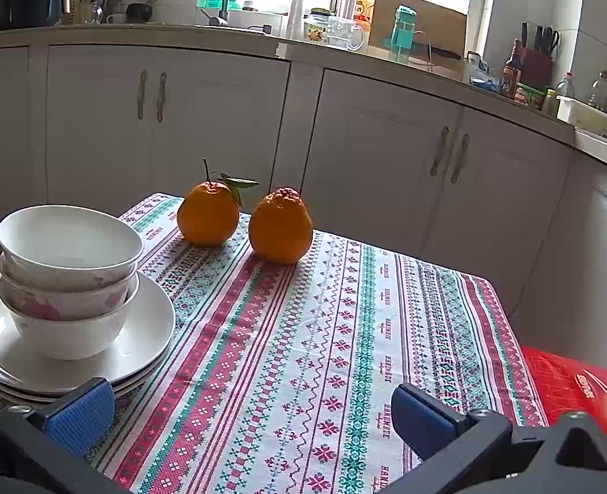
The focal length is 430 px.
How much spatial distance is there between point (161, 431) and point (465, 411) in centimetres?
27.4

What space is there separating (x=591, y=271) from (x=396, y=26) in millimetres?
914

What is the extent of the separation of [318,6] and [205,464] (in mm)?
1597

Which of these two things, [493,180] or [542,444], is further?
[493,180]

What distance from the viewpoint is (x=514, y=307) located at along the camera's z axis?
1281 millimetres

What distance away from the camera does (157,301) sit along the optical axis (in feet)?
1.168

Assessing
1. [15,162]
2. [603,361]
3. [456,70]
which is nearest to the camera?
[603,361]

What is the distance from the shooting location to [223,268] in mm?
505

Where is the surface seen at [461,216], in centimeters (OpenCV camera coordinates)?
(45.6, -9.3, 118.7)

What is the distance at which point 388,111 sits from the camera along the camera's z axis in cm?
108.7

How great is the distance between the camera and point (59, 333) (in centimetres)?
25.3

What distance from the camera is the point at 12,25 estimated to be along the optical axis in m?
1.020

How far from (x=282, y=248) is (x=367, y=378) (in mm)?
200

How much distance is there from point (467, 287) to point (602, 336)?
49.9cm

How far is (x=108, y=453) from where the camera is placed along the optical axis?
0.248 meters

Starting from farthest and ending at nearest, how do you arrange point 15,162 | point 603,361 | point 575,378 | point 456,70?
point 456,70 > point 15,162 > point 603,361 > point 575,378

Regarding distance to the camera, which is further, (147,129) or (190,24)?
(190,24)

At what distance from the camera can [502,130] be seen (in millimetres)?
1071

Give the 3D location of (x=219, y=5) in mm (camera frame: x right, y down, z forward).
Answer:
(-283, -898, 1395)

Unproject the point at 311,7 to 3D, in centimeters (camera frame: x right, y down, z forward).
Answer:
(5.1, -88.9, 142.8)

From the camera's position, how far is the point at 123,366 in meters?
0.294

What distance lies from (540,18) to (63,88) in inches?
67.75

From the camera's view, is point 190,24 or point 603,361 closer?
point 603,361
